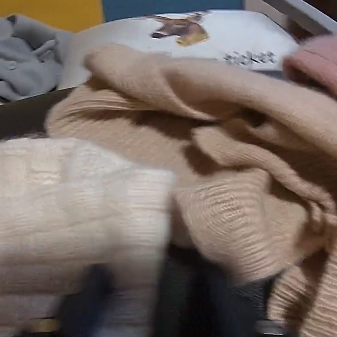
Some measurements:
how far away is the surface at (103, 167) from the camera in this shot
(Unit: cm)
=> ~15.0 cm
how far away is the white printed pillow seen at (202, 35) from the camera in this shot
(Unit: cm)
=> ~47.3 cm
how far away is the surface at (24, 291) from the camera in this shot
(Unit: cm)
=> ~11.5 cm
how far away is the surface at (67, 21) from the camera in this shot
(Unit: cm)
=> ~61.2 cm
how far away is the surface at (12, 318) from the camera in this shot
(Unit: cm)
=> ~10.8 cm
how far away is the surface at (270, 271) from the camera in this shot
(Unit: cm)
=> ~12.6 cm
